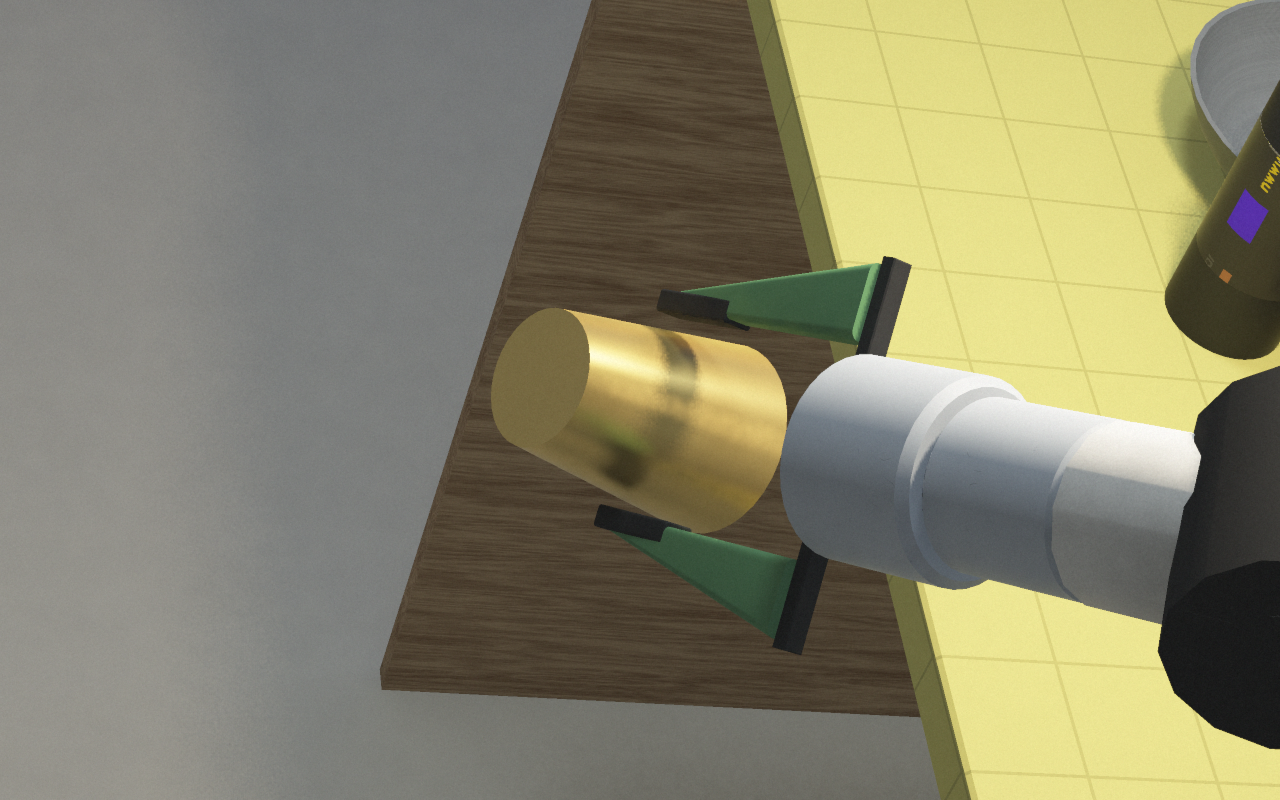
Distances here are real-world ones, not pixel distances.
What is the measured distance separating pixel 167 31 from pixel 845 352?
1523 millimetres

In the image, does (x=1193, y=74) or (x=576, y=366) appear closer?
(x=576, y=366)

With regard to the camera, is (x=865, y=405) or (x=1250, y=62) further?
(x=1250, y=62)

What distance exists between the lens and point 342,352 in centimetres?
248.6

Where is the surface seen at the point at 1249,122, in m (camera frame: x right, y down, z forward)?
(0.317, -0.144, 1.497)

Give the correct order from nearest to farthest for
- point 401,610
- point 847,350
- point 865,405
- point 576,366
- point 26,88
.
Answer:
point 865,405, point 576,366, point 847,350, point 401,610, point 26,88

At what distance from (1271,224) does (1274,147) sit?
0.125 feet

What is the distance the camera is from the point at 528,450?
0.999 m

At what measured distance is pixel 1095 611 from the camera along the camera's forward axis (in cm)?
123.3

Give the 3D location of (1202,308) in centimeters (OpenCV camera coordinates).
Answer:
(26.6, -4.3, 136.1)

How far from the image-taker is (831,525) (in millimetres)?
911

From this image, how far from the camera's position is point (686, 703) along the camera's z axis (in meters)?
2.314

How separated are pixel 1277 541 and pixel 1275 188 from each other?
56.9cm

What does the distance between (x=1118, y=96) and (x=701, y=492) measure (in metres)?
0.555

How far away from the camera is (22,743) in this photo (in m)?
2.127

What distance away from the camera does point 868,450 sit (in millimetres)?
893

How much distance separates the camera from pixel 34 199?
8.254 feet
